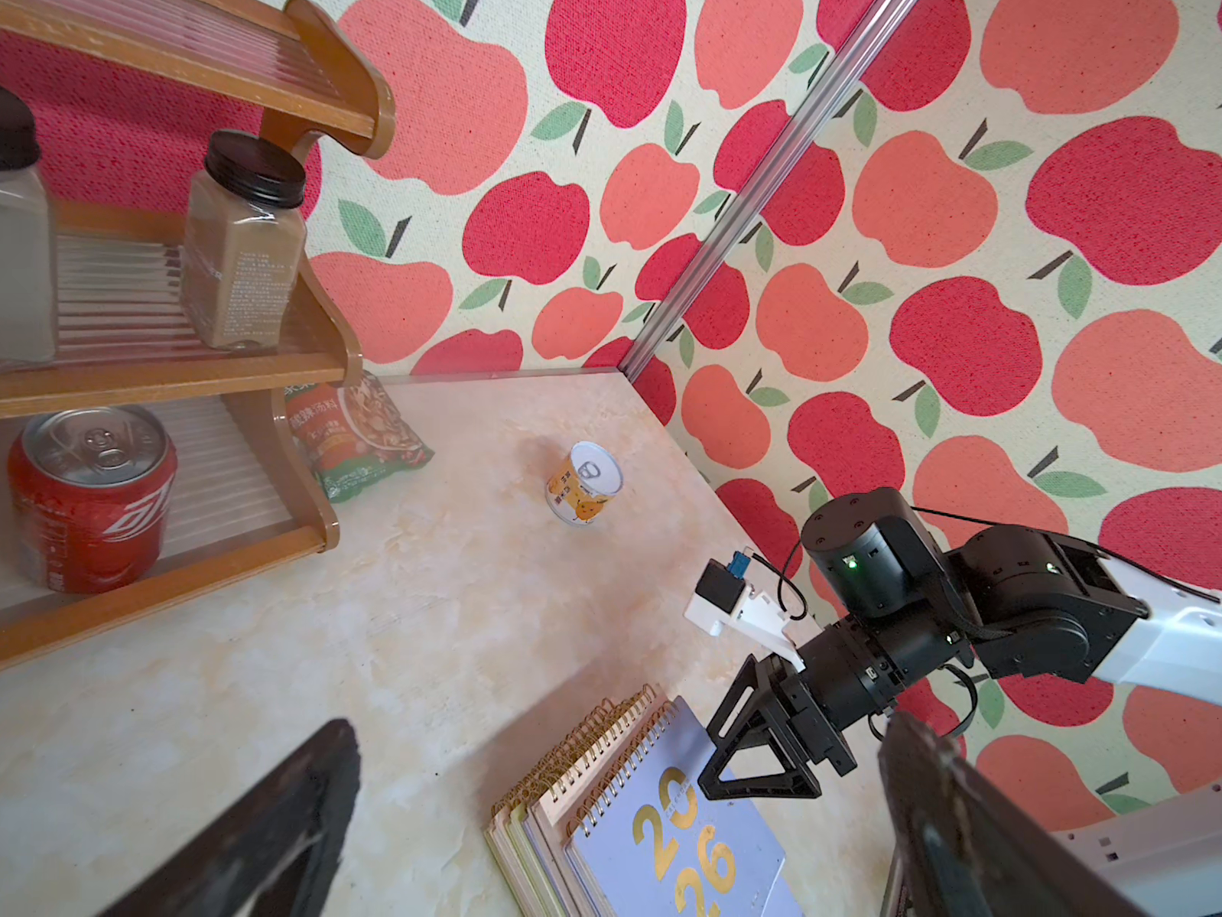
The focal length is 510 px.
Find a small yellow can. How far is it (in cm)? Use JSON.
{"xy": [586, 482], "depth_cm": 57.8}
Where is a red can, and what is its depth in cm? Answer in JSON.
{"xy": [92, 463], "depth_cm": 26.1}
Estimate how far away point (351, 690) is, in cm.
37.0
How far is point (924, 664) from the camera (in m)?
0.310
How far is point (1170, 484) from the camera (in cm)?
58.6
